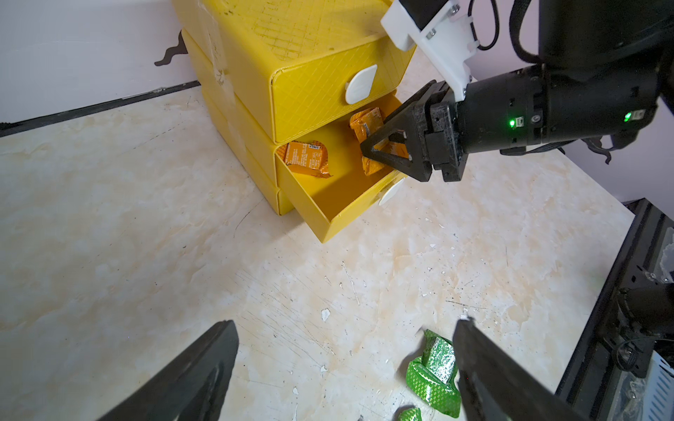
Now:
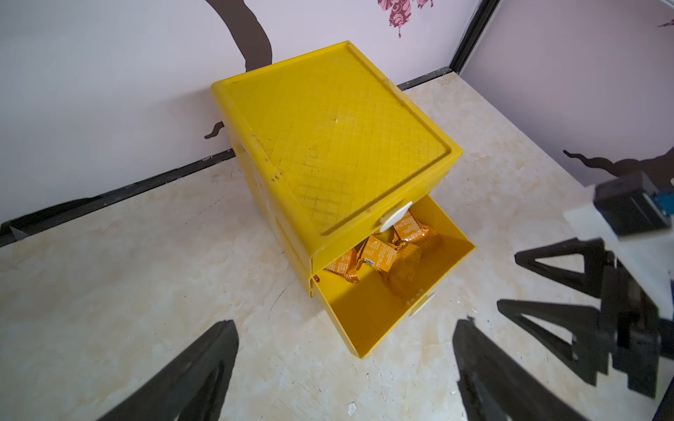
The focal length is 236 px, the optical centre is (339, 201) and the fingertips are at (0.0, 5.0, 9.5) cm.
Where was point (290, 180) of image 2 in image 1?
[247, 21]
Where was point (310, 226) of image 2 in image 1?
[269, 53]
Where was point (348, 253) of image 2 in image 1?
[319, 151]
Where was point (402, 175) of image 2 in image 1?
[367, 33]
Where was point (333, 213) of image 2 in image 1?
[295, 51]
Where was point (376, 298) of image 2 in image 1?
[350, 183]
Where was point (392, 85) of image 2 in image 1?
out of view
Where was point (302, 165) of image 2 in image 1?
[259, 13]
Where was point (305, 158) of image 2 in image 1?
[263, 8]
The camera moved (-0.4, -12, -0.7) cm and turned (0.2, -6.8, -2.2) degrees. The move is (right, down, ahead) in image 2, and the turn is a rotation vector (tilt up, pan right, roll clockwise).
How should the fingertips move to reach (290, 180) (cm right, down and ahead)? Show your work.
Same point in image 1: (247, 21)
Lens distortion: small
With the camera's turn undone = (247, 21) rotated by (-0.2, 6.8, 2.2) degrees = (285, 26)
Parallax in y = 26 - 180 = -154 px
Pixels from centre = 26 - 201 = -175 px
Depth = (focal length * move down - pixels from centre * move ahead) / parallax = (236 * (-12) - (-175) * (-0.7)) / (-154) = (-2832 - 122.5) / (-154) = -2954.5 / (-154) = 19.2 cm
Right of the camera = (x - centre x) * depth / focal length = (290 - 339) * 19.2 / 236 = -4.0 cm
Down from the camera = (y - centre y) * depth / focal length = (180 - 201) * 19.2 / 236 = -1.7 cm
Offset = (right, down, depth) - fingertips = (-4.0, -1.7, 19.2) - (0.0, 5.0, 9.5) = (-4.0, -6.7, 9.7) cm
Between the fingers? no
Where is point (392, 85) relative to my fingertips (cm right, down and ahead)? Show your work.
Same point in image 1: out of view, so can't triangulate
Depth by eye: about 27.3 cm
Right of the camera: about 6.1 cm
Down from the camera: about -12.6 cm
Offset = (right, down, depth) - fingertips = (6.1, -12.6, 27.3) - (0.0, 5.0, 9.5) = (6.1, -17.6, 17.8) cm
Between the fingers? no
